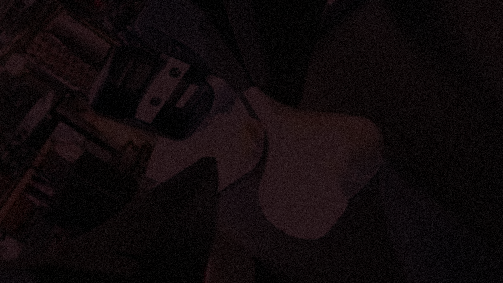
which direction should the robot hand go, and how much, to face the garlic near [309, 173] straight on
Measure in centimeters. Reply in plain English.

0.0cm right and 0.6cm up.

